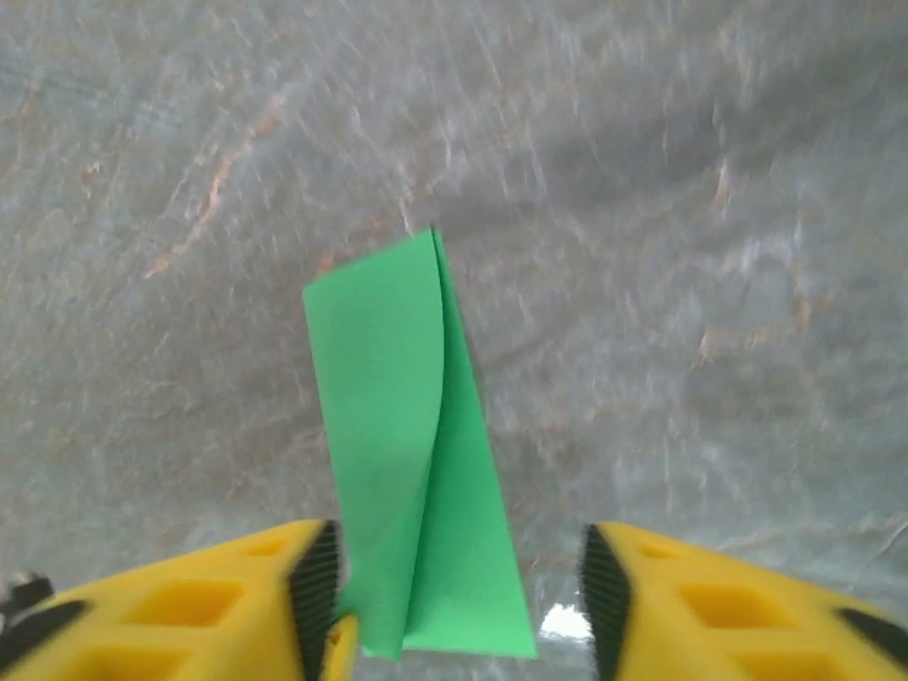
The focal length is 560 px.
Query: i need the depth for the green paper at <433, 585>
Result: The green paper at <433, 585> sits about 260 mm away.
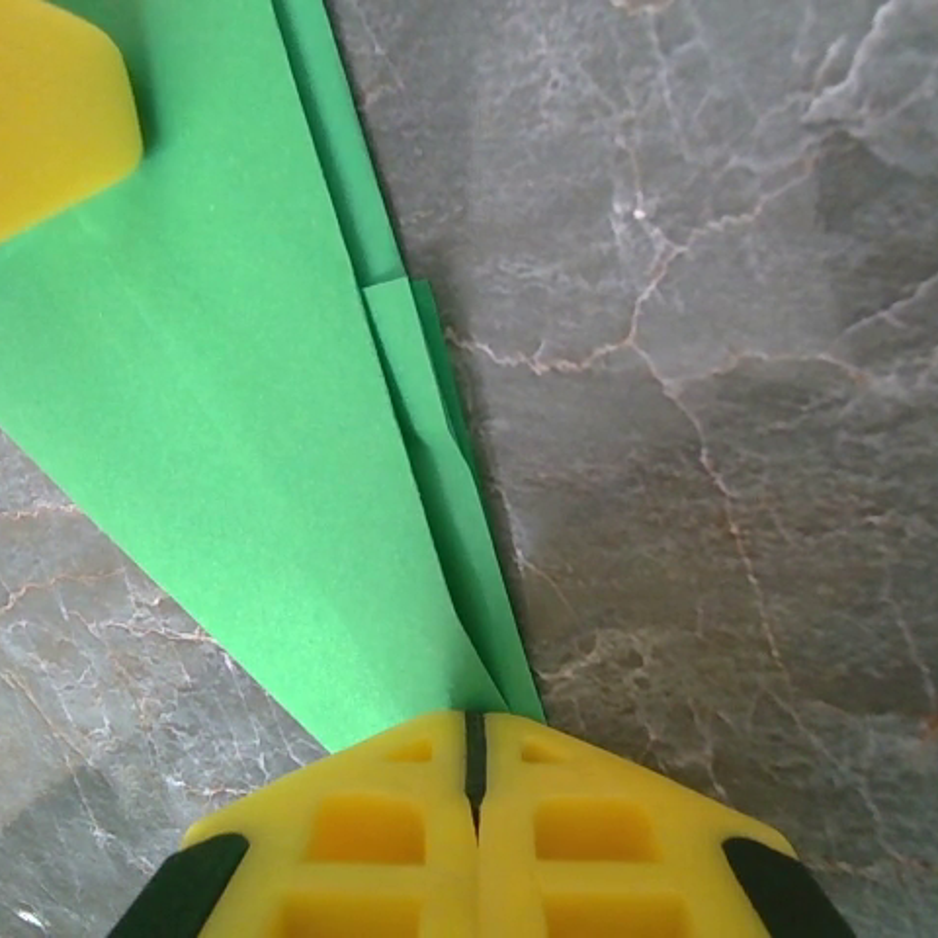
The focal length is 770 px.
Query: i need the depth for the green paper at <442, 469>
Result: The green paper at <442, 469> sits about 81 mm away.
